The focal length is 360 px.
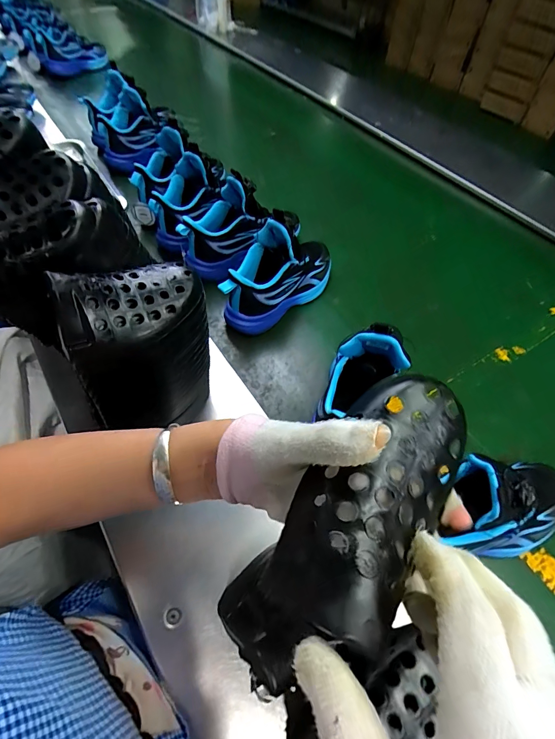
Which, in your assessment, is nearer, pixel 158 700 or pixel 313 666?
pixel 313 666

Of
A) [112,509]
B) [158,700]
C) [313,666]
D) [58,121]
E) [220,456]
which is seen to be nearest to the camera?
[313,666]

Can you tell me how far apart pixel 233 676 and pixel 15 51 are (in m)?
2.09

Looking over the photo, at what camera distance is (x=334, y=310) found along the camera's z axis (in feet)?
2.21

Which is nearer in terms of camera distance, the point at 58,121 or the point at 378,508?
the point at 378,508

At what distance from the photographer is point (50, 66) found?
1.35 metres

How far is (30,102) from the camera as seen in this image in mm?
1064

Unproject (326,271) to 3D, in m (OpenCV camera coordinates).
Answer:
(0.091, -0.183, 0.677)

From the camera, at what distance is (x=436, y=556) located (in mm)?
159

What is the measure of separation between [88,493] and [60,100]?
137.1 centimetres

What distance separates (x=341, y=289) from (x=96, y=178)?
1.410 feet

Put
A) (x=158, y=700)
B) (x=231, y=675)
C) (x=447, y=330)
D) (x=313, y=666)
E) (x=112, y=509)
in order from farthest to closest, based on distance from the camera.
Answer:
(x=447, y=330) > (x=231, y=675) > (x=158, y=700) > (x=112, y=509) > (x=313, y=666)

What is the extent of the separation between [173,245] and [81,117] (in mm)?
828

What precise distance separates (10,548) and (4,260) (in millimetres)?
399

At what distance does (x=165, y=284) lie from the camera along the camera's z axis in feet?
1.21

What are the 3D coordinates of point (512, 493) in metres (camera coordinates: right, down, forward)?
(0.225, 0.119, 0.348)

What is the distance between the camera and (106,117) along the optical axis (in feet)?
2.90

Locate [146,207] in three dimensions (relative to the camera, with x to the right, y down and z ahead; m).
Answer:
(-0.268, -0.331, 0.742)

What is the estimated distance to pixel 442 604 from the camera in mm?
143

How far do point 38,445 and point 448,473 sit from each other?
28.5 centimetres

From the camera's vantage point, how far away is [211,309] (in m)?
0.68

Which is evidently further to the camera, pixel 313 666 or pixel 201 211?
pixel 201 211

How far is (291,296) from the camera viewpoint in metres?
0.62
